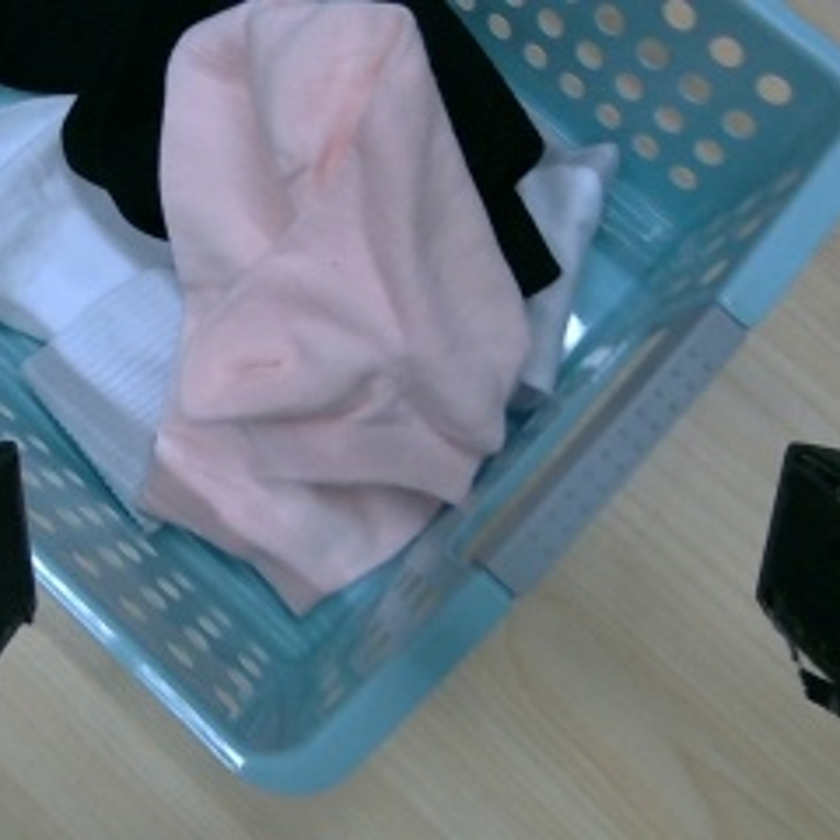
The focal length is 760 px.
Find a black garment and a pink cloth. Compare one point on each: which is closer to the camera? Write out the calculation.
Black garment: at (89, 47), depth ~ 25.5 cm
Pink cloth: at (351, 337), depth ~ 20.0 cm
Depths: 20.0 < 25.5
Closer to the camera: pink cloth
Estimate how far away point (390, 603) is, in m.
0.205
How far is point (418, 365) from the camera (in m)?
0.199
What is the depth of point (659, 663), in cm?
23.8
